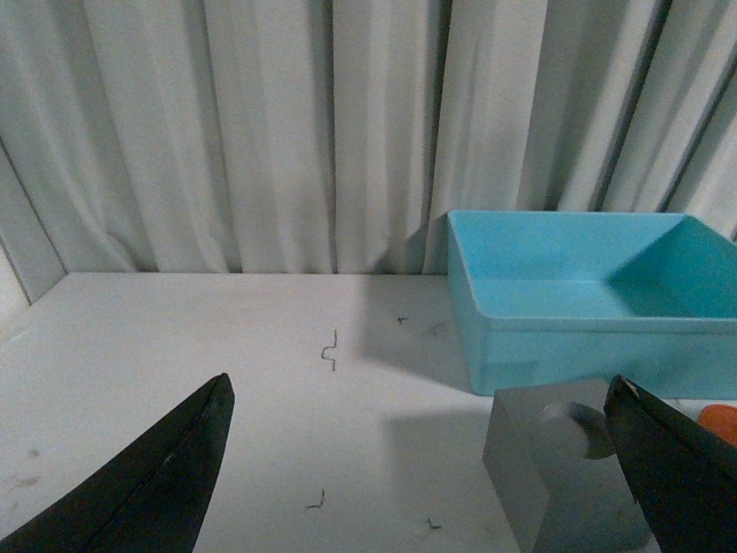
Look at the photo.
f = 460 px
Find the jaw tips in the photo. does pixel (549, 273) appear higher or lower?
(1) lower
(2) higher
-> 2
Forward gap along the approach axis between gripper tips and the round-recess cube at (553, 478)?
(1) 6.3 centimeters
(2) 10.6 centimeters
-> 2
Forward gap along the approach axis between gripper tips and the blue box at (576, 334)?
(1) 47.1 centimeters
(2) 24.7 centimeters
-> 2
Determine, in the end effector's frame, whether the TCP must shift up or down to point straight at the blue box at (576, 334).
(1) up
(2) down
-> 2
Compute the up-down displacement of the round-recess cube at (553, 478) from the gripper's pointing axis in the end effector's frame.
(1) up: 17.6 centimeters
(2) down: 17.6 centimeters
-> 2
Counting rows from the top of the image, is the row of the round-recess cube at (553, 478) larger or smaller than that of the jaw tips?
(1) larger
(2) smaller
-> 1
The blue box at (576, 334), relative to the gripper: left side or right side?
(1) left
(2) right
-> 2
